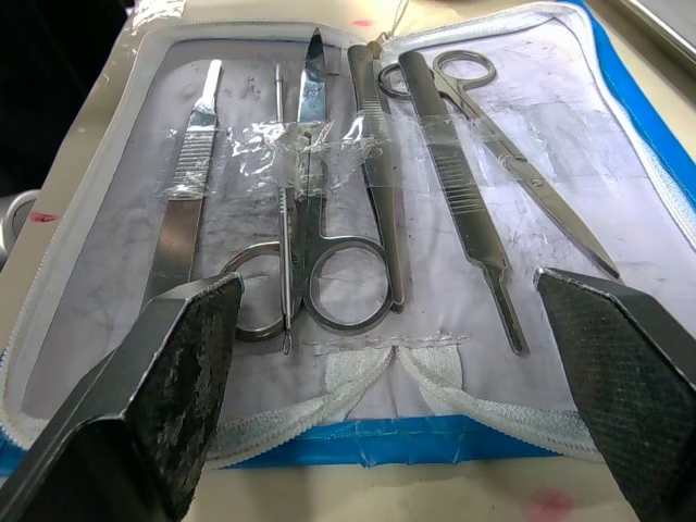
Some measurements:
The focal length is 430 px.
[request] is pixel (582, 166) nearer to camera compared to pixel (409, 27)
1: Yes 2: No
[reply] 1
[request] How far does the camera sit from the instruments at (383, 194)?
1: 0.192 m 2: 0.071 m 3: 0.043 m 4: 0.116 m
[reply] 4
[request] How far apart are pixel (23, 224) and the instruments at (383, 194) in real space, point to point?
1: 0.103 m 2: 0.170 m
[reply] 1
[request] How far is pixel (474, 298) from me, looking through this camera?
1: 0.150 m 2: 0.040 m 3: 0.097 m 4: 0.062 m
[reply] 3
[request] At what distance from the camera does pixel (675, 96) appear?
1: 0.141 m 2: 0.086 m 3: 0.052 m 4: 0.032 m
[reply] 1
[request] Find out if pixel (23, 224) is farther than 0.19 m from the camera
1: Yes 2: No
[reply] 2
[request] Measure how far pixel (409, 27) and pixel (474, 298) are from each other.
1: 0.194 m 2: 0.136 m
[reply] 2
